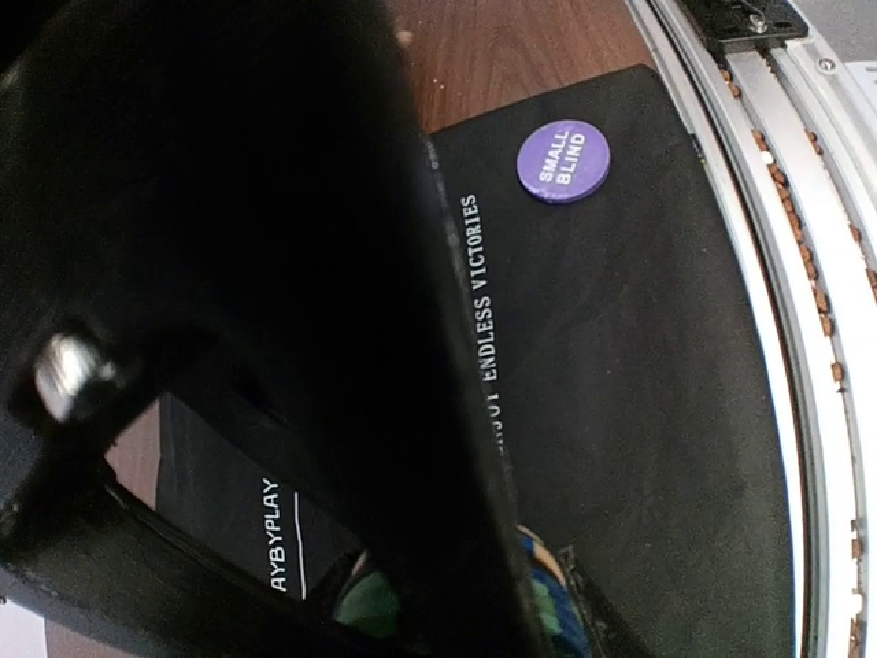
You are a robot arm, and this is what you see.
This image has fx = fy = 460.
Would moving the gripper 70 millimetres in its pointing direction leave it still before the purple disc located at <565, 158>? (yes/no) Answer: Yes.
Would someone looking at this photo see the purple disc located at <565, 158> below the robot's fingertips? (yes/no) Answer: No.
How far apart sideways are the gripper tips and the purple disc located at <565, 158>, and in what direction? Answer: Best guess: 53 millimetres right.
